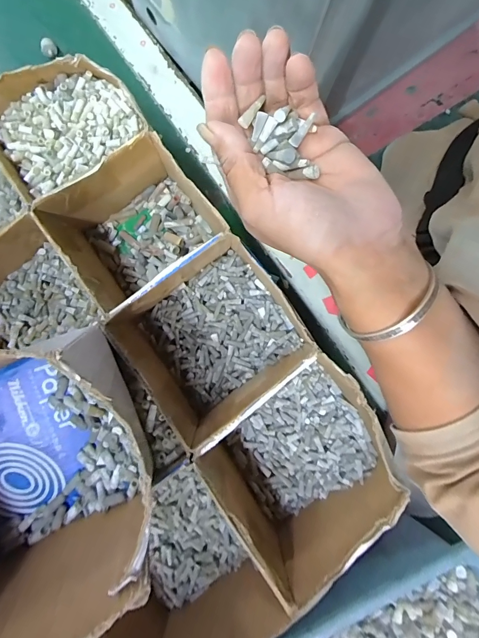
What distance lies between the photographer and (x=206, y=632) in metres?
0.428

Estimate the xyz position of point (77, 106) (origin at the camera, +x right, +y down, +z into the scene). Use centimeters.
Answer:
(-16.3, -21.6, 30.0)

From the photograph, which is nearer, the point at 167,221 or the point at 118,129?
the point at 118,129

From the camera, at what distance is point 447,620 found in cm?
35.4

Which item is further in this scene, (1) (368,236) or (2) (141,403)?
(2) (141,403)

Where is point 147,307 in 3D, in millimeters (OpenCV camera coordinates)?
(-100, -20, 377)

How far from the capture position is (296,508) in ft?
1.330

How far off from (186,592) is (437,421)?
0.304 metres

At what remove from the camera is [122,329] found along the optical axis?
1.067 feet

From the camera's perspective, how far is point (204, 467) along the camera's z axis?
31.6 centimetres

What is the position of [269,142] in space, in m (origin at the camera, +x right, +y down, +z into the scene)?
(0.017, -0.101, 0.178)

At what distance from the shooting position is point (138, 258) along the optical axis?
39.9 cm

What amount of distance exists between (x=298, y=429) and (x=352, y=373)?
0.359 ft

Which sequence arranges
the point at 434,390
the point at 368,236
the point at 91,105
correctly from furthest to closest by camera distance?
the point at 91,105
the point at 434,390
the point at 368,236

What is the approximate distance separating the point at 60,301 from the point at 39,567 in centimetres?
22.2

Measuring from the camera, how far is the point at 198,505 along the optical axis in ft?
1.296

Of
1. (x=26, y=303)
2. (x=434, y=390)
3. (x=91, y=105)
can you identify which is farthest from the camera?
(x=26, y=303)

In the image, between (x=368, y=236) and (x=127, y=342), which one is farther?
(x=127, y=342)

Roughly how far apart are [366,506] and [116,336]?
0.930ft

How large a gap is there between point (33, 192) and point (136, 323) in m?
0.166

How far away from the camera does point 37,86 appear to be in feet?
1.004

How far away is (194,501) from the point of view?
15.46 inches

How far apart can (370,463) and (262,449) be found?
0.104 meters
